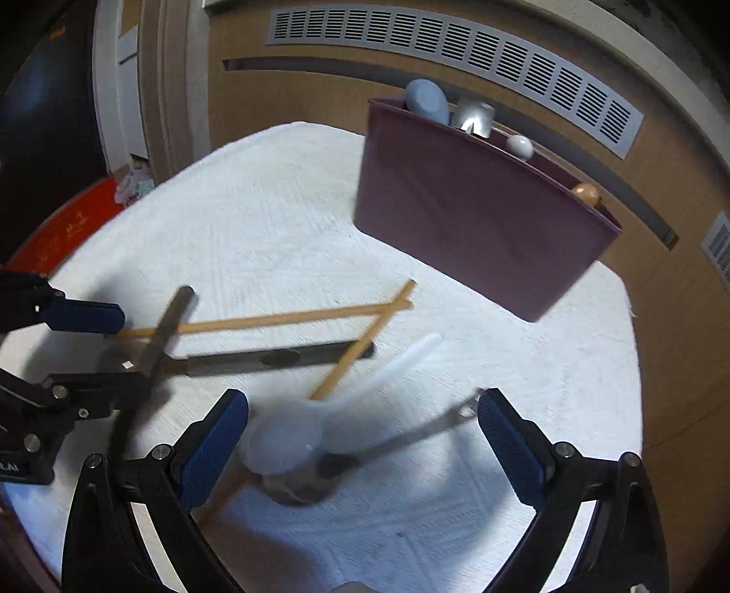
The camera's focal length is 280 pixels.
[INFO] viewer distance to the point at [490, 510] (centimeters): 11.0
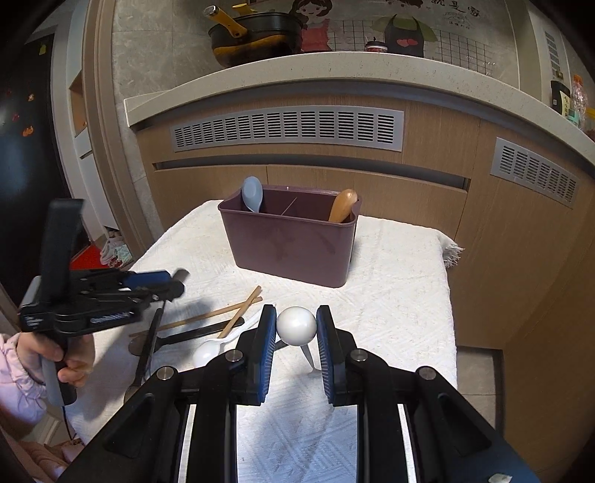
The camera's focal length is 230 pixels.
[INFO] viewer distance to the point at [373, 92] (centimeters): 32.1
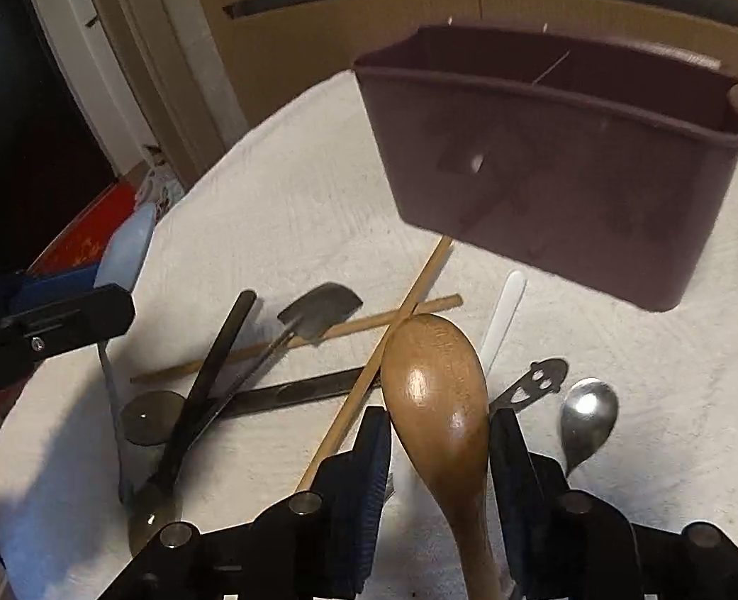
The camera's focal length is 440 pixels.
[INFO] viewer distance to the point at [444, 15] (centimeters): 37.4
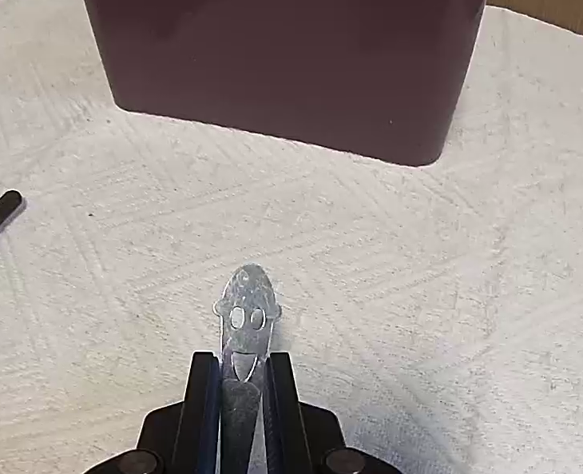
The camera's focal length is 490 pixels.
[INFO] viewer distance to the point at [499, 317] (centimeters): 17.5
